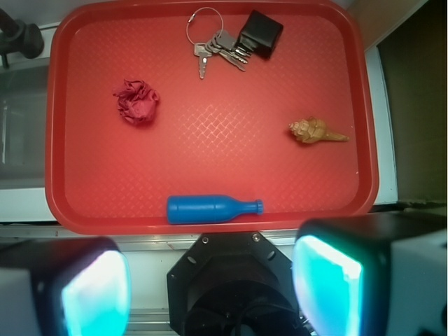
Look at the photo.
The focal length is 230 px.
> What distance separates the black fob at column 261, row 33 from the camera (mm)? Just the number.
281
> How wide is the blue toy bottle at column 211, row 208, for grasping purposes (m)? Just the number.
0.030
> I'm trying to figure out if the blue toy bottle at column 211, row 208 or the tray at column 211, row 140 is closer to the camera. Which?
blue toy bottle
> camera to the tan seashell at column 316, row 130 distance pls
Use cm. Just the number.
27.8
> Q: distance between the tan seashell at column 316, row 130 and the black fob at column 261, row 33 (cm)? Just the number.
13.9
